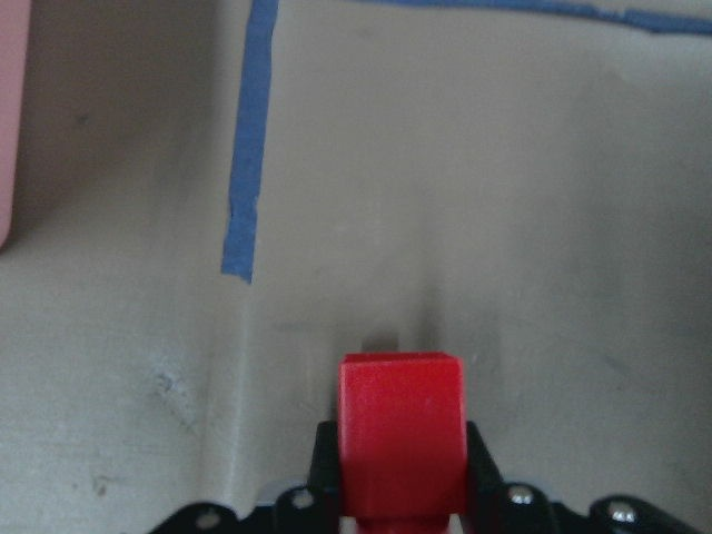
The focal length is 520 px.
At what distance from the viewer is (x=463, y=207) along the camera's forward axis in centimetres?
18.2

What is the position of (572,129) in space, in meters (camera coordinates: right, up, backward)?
(0.078, 0.050, -0.188)

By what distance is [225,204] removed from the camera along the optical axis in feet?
0.576

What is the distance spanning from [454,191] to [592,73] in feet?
0.230

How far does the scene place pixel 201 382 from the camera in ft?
0.555

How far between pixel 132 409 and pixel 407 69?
0.149 meters

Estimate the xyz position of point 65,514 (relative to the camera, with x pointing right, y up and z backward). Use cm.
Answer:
(-9.2, -7.8, -16.2)

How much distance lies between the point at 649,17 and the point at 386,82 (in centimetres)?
10.5

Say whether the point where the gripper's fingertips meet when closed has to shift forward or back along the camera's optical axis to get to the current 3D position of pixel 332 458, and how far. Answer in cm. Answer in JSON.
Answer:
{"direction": "back", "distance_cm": 2.6}

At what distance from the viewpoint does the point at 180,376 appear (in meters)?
0.169

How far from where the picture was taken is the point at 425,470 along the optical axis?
13.1 centimetres

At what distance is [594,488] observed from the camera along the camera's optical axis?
17.6cm

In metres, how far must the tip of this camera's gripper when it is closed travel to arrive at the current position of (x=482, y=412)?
0.035

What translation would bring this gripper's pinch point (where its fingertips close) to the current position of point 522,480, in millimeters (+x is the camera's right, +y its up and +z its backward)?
(43, -14, -13)

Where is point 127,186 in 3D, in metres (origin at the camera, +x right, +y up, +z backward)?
(-0.078, 0.027, -0.174)

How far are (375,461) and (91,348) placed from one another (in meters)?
0.100

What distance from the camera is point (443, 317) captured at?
0.178 meters

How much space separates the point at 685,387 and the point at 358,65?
0.163m

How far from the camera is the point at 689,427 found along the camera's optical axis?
0.181 metres

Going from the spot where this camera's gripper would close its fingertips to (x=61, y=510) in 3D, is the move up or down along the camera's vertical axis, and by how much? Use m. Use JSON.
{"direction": "down", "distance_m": 0.019}

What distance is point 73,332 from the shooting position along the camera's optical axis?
0.550 feet
